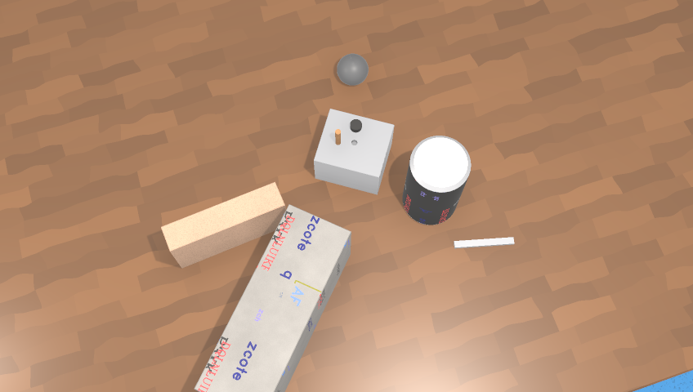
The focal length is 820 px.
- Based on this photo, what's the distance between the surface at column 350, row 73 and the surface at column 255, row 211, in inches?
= 8.8
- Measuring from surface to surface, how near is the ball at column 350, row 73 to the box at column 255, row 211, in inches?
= 6.8
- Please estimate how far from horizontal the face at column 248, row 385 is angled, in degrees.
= 0
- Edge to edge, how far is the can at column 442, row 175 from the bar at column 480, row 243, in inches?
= 1.0
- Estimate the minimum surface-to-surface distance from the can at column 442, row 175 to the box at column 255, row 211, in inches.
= 5.5
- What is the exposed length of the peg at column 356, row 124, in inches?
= 0.3
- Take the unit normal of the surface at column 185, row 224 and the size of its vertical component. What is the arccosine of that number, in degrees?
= 0
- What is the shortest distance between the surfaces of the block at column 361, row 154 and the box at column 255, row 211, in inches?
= 2.1
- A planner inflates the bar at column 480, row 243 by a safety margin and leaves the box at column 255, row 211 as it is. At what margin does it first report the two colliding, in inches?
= 7.8
